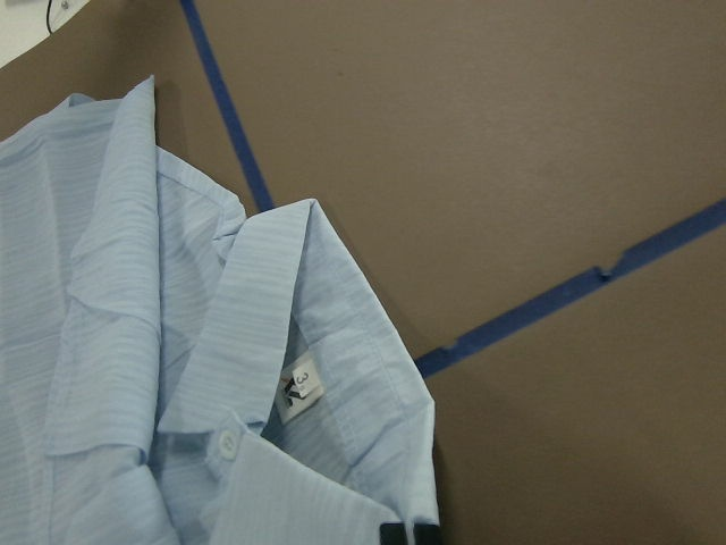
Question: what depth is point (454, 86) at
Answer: Close to 29.1 cm.

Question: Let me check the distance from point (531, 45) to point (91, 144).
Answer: Looks like 29.7 cm.

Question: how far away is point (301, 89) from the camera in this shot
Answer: Its depth is about 32.7 cm.

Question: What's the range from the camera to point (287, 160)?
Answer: Approximately 30.8 cm.

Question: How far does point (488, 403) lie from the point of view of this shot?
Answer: It's roughly 22.1 cm from the lens.

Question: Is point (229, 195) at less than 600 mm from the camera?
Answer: Yes

